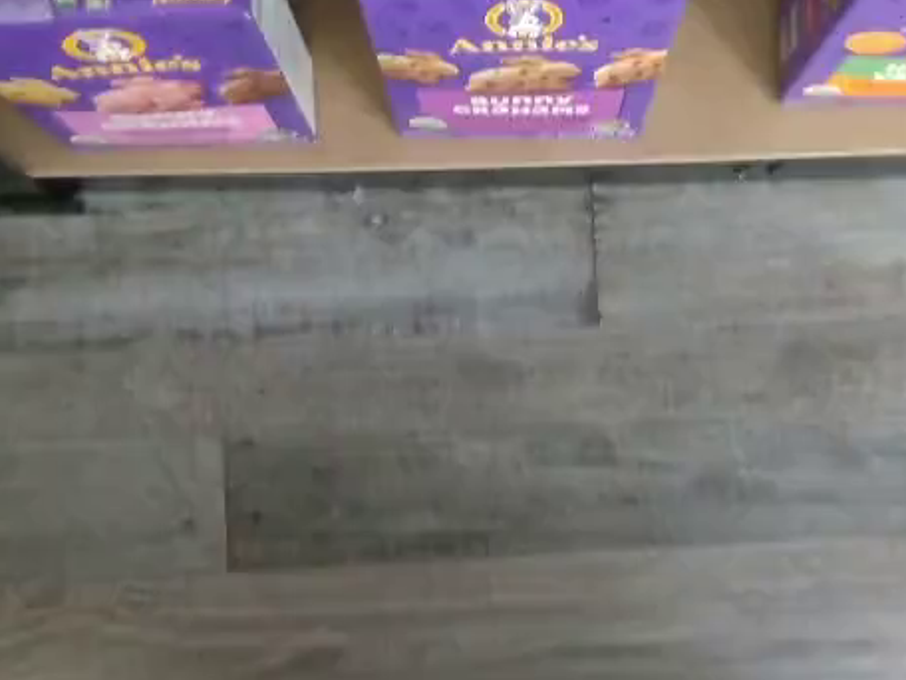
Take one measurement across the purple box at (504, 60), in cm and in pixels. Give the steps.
Real size ≈ 13.6 cm
Edge pixels: (378, 60), (664, 60)
Size in pixels = 664 - 378 = 286 px
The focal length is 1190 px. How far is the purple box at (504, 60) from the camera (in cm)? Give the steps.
Depth = focal length · real size / size in pixels = 1190 · 13.6 / 286 = 56.6 cm
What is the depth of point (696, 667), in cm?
74.9
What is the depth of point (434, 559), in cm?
75.1
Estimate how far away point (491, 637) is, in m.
0.749
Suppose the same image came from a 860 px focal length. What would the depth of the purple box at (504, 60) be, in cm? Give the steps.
Depth = focal length · real size / size in pixels = 860 · 13.6 / 286 = 40.9 cm
